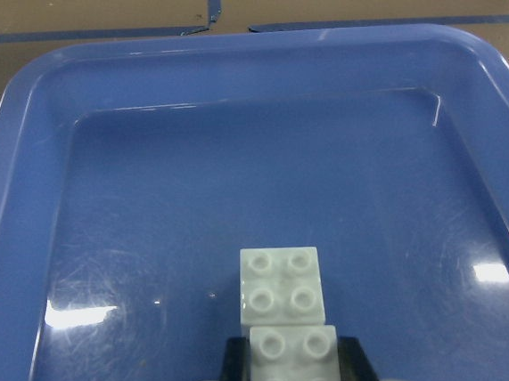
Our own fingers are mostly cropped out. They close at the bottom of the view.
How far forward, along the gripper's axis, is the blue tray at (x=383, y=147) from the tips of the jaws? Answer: Close to 77 millimetres.
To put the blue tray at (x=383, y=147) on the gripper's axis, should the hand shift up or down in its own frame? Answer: The gripper should go up.
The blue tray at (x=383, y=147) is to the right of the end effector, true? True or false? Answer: true
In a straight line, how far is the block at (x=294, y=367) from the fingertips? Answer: Around 18 millimetres to the block at (x=294, y=367).
